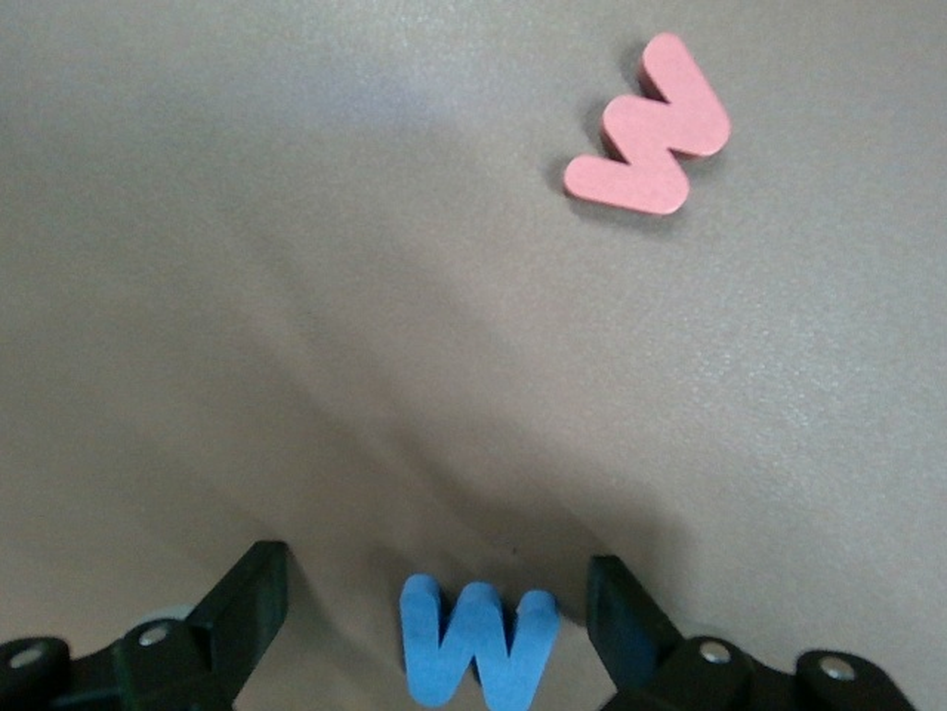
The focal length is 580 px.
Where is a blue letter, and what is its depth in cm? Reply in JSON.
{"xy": [438, 651], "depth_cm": 13.8}
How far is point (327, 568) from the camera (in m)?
0.143
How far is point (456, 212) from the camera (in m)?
0.127
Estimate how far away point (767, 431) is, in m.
0.131
